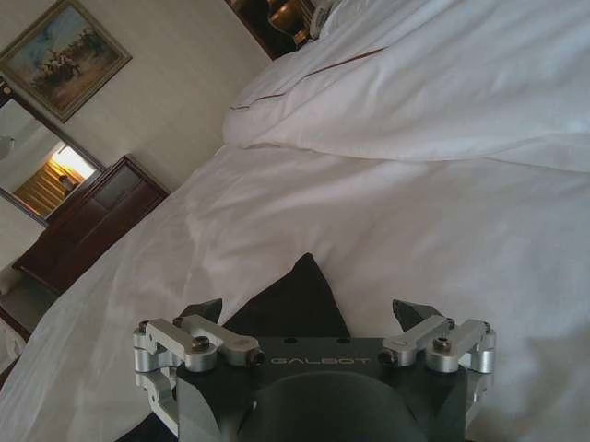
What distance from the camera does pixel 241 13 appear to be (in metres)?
3.17

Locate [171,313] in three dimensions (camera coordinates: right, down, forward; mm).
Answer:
(-180, 136, 544)

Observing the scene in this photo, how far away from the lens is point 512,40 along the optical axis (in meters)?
0.28

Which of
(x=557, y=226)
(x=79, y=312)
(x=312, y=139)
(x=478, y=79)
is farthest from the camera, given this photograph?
(x=79, y=312)

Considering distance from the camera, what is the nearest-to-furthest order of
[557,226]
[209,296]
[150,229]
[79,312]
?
1. [557,226]
2. [209,296]
3. [79,312]
4. [150,229]

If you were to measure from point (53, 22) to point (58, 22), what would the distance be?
0.03 meters

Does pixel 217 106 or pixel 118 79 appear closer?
pixel 118 79

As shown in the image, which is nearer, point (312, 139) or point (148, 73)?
point (312, 139)

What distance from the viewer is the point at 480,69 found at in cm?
29.7

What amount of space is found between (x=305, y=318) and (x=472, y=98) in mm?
237

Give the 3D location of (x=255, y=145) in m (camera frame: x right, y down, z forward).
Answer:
(-0.098, -0.215, 0.998)

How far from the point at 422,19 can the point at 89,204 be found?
9.583ft

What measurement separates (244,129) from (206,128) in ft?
8.04

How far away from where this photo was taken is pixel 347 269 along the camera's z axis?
336 mm

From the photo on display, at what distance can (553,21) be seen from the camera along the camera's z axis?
0.25m

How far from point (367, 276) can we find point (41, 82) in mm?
3516

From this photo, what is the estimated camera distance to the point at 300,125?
0.68 metres

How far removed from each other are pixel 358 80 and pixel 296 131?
0.821 feet

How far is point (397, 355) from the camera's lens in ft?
0.40

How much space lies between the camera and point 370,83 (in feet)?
1.47

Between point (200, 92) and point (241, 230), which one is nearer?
point (241, 230)

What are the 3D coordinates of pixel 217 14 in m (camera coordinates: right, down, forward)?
(-0.667, -1.885, 3.223)

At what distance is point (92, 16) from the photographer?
291.7 cm
